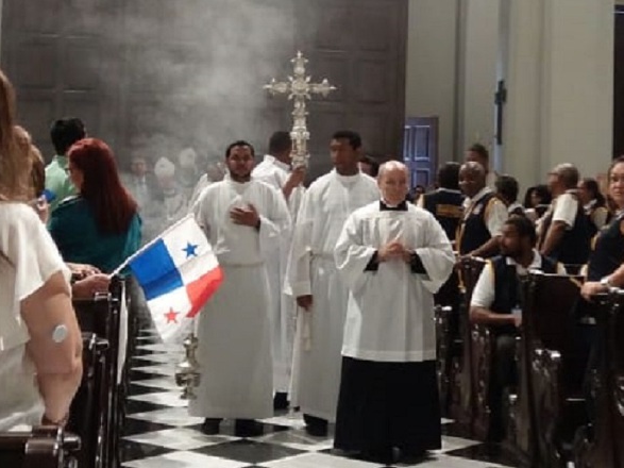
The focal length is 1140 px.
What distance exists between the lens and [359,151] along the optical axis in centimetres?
775

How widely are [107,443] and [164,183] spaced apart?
10321 millimetres

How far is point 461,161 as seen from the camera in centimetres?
1677

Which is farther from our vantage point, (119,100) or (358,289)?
(119,100)

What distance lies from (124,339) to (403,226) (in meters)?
2.04

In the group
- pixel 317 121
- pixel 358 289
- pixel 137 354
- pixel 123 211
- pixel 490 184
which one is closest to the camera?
pixel 123 211

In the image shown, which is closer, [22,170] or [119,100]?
[22,170]

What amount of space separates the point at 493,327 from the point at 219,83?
9.33 metres

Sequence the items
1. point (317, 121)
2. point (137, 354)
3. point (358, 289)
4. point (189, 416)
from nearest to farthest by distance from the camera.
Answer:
point (358, 289), point (189, 416), point (137, 354), point (317, 121)

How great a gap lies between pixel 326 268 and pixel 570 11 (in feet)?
21.3

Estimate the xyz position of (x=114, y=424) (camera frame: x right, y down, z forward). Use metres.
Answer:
(-0.94, 0.90, 5.40)

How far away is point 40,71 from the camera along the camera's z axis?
608 inches

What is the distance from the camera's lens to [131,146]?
15.6 m

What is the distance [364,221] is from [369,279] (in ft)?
1.14

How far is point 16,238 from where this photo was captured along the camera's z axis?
236 centimetres

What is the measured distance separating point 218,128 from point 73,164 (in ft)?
34.7

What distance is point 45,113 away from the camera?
1550cm

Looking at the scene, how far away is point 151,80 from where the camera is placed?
616 inches

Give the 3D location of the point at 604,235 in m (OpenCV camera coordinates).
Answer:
(1.50, 0.01, 5.83)

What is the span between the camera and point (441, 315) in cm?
834

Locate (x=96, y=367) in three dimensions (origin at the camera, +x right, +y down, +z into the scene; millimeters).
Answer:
(-696, 430, 3675)

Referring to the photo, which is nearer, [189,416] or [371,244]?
[371,244]

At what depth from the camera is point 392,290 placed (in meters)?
6.52
